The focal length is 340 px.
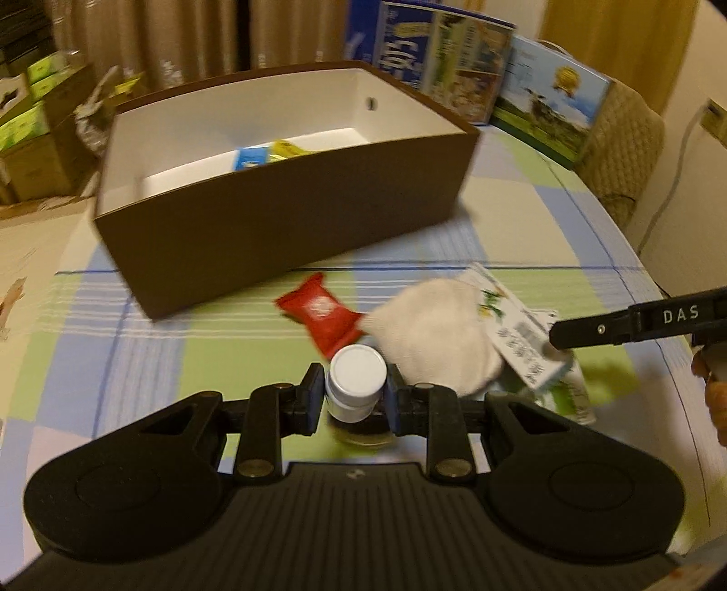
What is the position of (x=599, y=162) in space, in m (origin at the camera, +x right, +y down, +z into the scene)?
(0.631, -0.327, 0.664)

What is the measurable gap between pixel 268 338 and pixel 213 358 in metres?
0.049

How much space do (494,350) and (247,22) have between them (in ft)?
5.154

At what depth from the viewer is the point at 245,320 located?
276 millimetres

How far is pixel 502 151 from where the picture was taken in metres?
0.528

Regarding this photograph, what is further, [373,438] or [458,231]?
[458,231]

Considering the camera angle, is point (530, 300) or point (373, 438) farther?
point (530, 300)

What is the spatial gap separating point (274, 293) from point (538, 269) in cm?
29.1

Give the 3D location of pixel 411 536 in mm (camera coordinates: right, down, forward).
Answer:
(9, 39, 43)

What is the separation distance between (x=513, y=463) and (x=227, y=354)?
239mm

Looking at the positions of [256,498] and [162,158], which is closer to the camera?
[256,498]

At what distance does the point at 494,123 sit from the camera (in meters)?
0.597

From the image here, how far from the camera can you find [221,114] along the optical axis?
378mm

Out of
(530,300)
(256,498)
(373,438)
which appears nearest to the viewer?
(256,498)

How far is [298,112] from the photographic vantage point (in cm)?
43.6

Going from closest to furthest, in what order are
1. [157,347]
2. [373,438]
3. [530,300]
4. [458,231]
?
[373,438]
[157,347]
[530,300]
[458,231]

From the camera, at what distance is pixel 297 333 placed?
0.274m

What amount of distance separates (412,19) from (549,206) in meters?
0.339

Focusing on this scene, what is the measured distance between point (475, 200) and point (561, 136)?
29.6 centimetres

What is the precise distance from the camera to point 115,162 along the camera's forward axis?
26.4 centimetres

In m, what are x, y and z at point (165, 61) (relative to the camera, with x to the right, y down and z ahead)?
(-0.899, -1.070, 1.137)

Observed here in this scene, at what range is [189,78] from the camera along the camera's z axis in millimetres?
1238

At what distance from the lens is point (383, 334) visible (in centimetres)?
22.5
